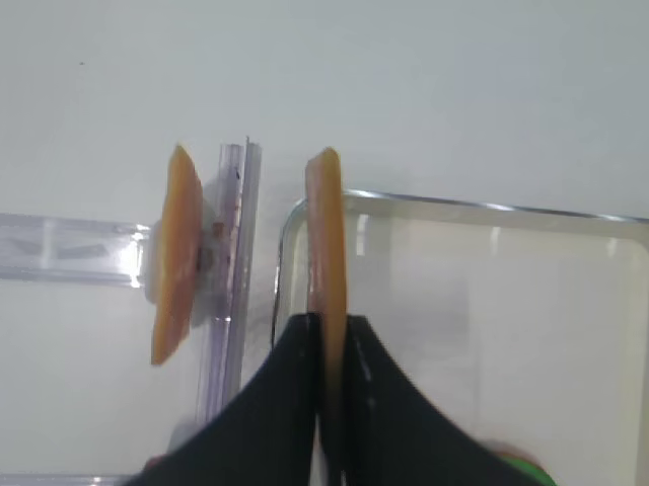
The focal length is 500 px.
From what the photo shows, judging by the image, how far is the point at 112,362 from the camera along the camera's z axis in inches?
10.47

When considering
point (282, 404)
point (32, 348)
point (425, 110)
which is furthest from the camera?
point (425, 110)

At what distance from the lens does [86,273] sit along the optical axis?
267 millimetres

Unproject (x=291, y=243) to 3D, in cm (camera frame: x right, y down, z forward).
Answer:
(-1.9, 1.3, 28.2)

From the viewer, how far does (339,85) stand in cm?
29.2

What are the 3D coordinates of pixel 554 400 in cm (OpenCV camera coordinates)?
(13.7, 10.8, 30.1)

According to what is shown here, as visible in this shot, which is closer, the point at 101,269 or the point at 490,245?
the point at 101,269

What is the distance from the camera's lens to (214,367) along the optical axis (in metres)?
0.273

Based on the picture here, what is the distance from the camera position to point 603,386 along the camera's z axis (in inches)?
12.01

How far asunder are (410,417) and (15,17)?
11.82 inches

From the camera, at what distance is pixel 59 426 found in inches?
10.24

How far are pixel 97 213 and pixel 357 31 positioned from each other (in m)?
0.180

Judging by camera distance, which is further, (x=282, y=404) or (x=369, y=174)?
(x=369, y=174)

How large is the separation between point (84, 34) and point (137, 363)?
0.596 feet

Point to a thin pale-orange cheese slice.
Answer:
(325, 234)

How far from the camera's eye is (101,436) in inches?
10.35

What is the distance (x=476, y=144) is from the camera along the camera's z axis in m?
0.302

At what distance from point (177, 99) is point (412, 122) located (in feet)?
0.446
